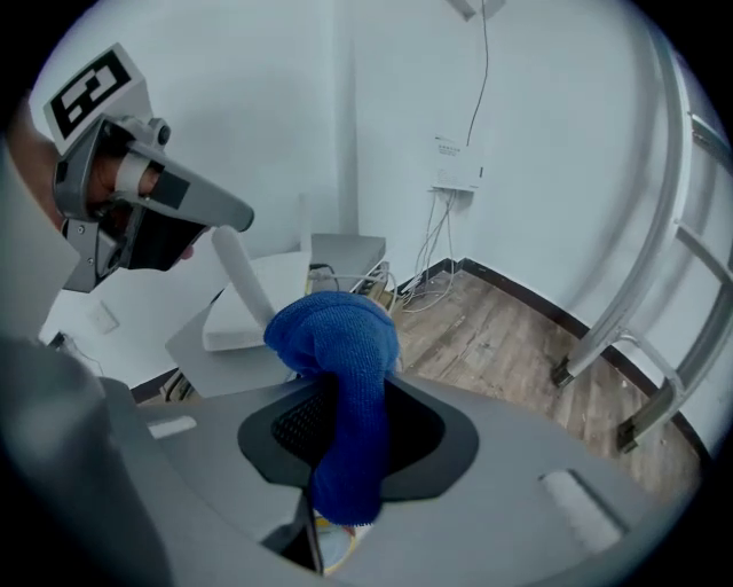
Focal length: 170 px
Q1. Tell me the distance between the cloth seen at 339,343 and point 448,260. [mm]
A1. 1037 mm

Q2. Tell me the distance between point 318,204 and point 393,154. [mm]
A2. 276 mm

Q3. Tell me the distance between point 265,235 and point 488,364. [mm]
A3. 862 mm

Q4. Tell me the distance between point 454,234 and point 281,158. [mm]
A4. 819 mm

Q5. Depth estimate for the cloth seen at 339,343, please. [mm]
A5. 94 mm

Q6. Tell me by how much point 488,364 is farther from the camera than point 393,154. [mm]
A6. 89 mm

